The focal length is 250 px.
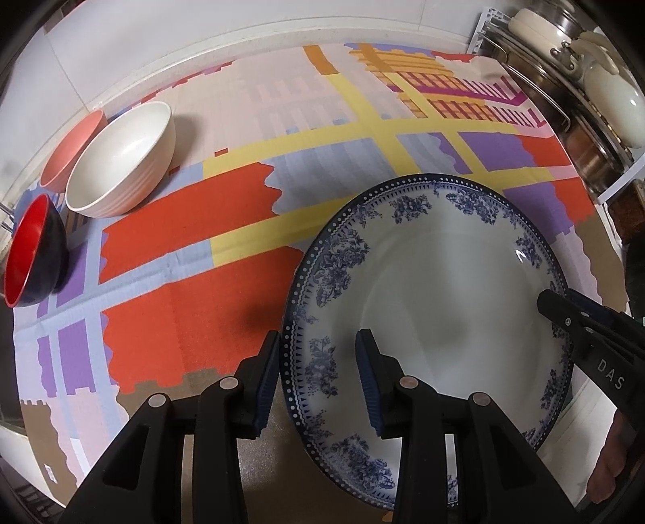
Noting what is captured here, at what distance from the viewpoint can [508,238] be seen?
142 millimetres

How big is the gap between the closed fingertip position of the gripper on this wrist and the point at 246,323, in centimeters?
5.0

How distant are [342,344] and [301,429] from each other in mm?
49

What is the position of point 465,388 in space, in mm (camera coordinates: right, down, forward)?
(91, 72, 124)

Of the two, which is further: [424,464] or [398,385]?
[398,385]

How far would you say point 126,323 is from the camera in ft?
0.478

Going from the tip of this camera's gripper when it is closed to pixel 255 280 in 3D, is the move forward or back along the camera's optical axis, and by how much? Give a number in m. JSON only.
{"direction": "forward", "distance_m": 0.027}

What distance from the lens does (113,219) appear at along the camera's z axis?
0.571 feet

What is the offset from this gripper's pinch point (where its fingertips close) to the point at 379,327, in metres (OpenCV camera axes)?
(0.034, -0.005, 0.003)

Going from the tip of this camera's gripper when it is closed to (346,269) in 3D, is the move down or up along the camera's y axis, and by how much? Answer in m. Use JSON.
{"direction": "up", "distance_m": 0.037}

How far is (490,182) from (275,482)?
1.012 feet

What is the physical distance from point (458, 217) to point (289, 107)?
19.4 centimetres

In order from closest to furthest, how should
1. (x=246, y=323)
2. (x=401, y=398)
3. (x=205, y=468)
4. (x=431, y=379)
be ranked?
(x=205, y=468)
(x=401, y=398)
(x=431, y=379)
(x=246, y=323)

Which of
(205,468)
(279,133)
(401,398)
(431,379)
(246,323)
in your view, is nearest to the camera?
(205,468)

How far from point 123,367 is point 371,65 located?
444 mm

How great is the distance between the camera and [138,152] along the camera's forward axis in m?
0.185

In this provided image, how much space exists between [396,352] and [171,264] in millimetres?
164

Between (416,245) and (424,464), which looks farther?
(416,245)

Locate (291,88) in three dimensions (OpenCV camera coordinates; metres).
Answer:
(-0.033, -0.211, 0.225)

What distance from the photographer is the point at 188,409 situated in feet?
0.212

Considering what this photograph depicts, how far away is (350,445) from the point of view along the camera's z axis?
10.7 cm

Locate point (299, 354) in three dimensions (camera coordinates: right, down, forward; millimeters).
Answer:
(-10, 39, 116)

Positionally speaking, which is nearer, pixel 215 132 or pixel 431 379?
pixel 431 379

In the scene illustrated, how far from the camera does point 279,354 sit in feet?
0.354

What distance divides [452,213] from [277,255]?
0.122 meters

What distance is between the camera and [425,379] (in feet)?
0.416

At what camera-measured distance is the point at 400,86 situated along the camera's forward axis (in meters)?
0.236
